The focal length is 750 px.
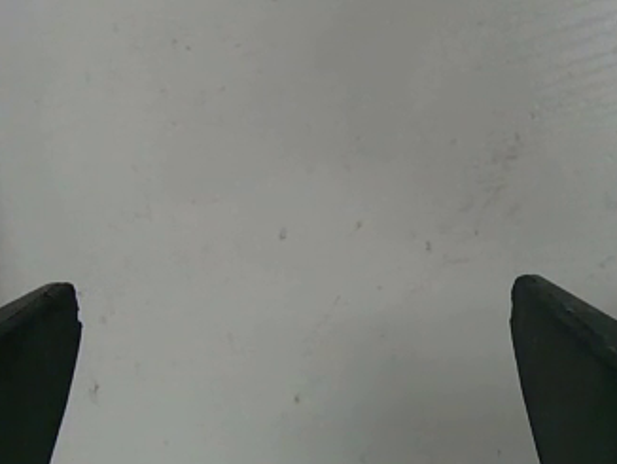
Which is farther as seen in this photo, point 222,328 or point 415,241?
point 222,328

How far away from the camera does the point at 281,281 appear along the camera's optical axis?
291 mm

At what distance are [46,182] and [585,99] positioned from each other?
0.243m

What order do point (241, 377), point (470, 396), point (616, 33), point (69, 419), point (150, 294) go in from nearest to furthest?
point (616, 33), point (470, 396), point (241, 377), point (150, 294), point (69, 419)

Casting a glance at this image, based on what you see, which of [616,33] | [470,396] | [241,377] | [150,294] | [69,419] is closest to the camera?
[616,33]

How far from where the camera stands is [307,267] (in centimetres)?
28.5

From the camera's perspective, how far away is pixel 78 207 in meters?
0.342

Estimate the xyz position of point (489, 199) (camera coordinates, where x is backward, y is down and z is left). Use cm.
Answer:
(-24.8, -1.1, -6.0)

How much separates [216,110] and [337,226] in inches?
2.77

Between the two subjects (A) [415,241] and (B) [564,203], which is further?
(A) [415,241]

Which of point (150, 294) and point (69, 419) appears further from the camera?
point (69, 419)

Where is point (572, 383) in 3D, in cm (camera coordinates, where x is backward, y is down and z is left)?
(-11.3, 2.3, -4.0)

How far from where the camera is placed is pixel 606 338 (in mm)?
106

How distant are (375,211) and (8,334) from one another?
16.9 centimetres

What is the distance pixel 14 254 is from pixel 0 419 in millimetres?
270

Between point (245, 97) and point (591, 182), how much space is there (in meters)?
0.134

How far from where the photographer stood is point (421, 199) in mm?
260

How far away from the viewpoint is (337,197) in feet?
0.905

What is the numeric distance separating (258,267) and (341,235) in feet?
0.129

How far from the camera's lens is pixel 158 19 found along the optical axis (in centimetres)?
31.1

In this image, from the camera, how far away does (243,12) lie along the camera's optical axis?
0.950ft

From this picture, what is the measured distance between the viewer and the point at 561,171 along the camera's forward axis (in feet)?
0.774

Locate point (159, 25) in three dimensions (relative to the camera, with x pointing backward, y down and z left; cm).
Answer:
(-31.1, -8.7, 6.2)
